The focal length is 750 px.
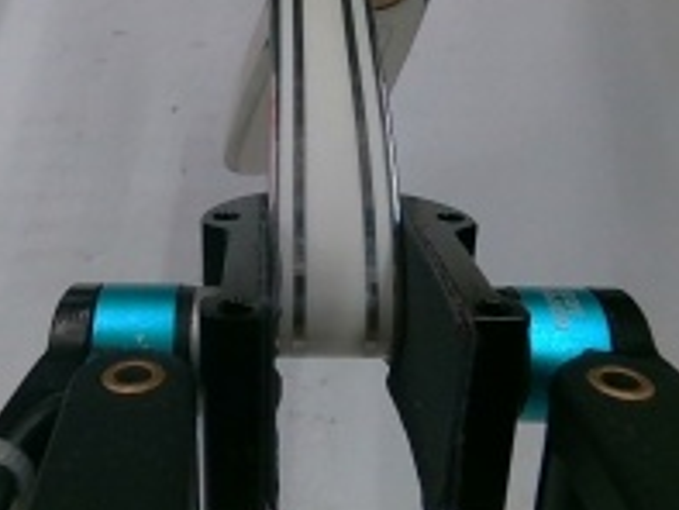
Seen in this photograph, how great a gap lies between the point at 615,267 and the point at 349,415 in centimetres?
9.9

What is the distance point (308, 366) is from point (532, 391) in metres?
0.154

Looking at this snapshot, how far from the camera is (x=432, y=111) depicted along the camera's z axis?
0.274 metres

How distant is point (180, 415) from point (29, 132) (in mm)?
228

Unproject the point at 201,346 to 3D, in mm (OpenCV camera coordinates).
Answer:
(-14, 9, 74)

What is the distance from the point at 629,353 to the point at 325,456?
0.151 metres

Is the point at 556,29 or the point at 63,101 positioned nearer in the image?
the point at 63,101

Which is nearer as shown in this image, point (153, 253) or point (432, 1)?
point (153, 253)

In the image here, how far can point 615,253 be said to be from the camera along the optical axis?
0.252 m

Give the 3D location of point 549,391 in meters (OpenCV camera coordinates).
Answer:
(0.020, 0.013, 0.074)

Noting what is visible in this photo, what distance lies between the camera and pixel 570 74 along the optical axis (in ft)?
0.937

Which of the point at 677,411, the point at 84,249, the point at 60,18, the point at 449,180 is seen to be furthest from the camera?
the point at 60,18

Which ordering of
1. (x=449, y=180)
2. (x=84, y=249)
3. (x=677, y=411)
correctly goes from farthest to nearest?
(x=449, y=180), (x=84, y=249), (x=677, y=411)

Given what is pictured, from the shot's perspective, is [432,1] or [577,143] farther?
[432,1]

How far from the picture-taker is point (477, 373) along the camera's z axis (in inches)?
2.91

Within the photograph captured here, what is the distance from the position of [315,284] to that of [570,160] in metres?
0.198

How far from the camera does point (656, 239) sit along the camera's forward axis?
0.838 feet

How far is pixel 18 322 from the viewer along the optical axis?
0.743 ft

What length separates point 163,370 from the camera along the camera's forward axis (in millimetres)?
68

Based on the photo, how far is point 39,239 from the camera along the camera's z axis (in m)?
0.240

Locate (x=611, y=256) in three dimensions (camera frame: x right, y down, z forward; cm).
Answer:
(8.6, 0.0, 25.1)

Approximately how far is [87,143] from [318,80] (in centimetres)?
17.3

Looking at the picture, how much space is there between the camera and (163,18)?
0.288 meters
